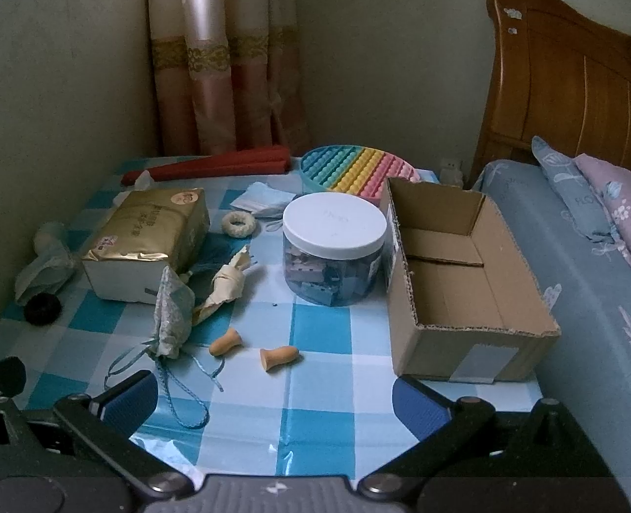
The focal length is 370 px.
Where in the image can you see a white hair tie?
(238, 224)

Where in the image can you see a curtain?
(230,53)

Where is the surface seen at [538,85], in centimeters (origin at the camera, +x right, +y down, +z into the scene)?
(71.9, -55.7, 91.1)

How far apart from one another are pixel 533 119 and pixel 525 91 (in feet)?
0.30

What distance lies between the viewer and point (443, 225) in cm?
43.5

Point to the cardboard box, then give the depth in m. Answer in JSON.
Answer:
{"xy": [460, 269], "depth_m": 0.392}

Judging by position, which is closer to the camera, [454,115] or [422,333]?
[422,333]

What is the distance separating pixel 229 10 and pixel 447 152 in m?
0.93

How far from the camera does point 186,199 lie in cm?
36.7

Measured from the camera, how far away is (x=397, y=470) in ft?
0.21

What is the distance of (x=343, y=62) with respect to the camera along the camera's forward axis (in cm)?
108.5

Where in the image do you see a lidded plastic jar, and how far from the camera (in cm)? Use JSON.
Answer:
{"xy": [332, 254], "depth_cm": 30.4}

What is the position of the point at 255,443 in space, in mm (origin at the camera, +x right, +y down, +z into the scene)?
(-40, 129, 228)

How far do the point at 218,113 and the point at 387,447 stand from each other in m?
0.60

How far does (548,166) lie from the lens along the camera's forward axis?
3.040 ft

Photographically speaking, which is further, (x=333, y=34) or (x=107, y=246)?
(x=333, y=34)

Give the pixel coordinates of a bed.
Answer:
[603,269]

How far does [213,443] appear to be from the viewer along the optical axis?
8.82 inches

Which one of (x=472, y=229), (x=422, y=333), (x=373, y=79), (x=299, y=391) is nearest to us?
(x=422, y=333)

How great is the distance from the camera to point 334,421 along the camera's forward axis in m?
0.25

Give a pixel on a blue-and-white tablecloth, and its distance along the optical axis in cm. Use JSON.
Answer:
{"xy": [318, 426], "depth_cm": 24.2}

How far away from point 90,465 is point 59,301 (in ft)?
1.08

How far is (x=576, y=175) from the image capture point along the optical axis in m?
0.84
